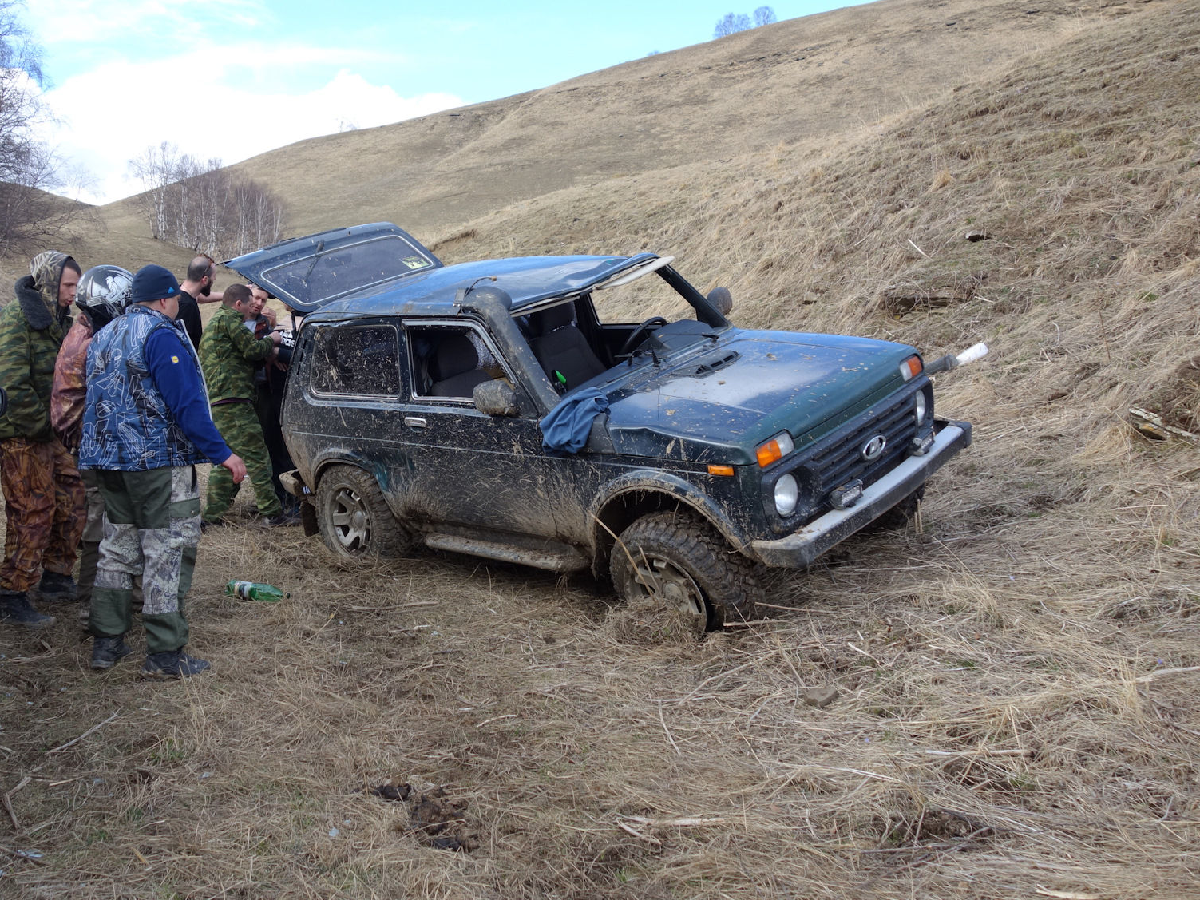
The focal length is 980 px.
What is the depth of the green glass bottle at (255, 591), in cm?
564.5
